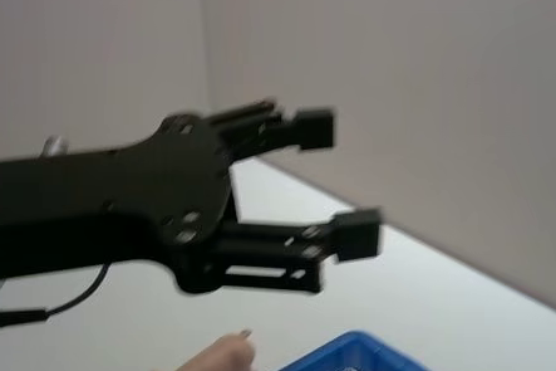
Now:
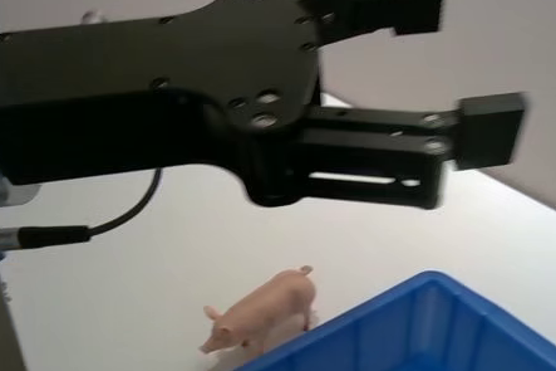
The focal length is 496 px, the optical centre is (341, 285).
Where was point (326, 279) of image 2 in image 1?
[265, 340]
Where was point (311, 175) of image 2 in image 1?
[228, 269]
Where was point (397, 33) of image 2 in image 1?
[302, 148]
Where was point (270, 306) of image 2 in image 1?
[212, 367]
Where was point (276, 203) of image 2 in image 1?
[200, 290]
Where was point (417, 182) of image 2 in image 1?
[302, 274]
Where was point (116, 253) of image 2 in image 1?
[64, 321]
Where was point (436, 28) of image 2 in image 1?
[331, 144]
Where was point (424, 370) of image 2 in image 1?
out of view
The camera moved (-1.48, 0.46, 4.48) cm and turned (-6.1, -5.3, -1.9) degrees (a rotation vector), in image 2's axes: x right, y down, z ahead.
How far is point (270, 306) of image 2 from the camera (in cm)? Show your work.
Same point in image 1: (212, 367)
Lens distortion: small
With the camera's turn undone = (212, 367) rotated by (6.1, 5.3, 1.9) degrees = (259, 309)
Parallax in x = 259 - 270 = -11 px
Pixels from centre = 259 - 341 = -82 px
Depth = (focal length · move right - pixels from centre · move ahead) / parallax = (496 · (-1.48) - (-82) · 4.48) / (-11) = (-734.08 - (-367.36)) / (-11) = -366.72 / (-11) = 33.3 cm
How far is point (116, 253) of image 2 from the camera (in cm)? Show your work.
Same point in image 1: (64, 321)
Lens distortion: small
With the camera's turn undone = (64, 321) rotated by (6.1, 5.3, 1.9) degrees = (122, 260)
Parallax in y = 260 - 253 = 7 px, too small to triangulate
Depth by eye ≈ 47.1 cm
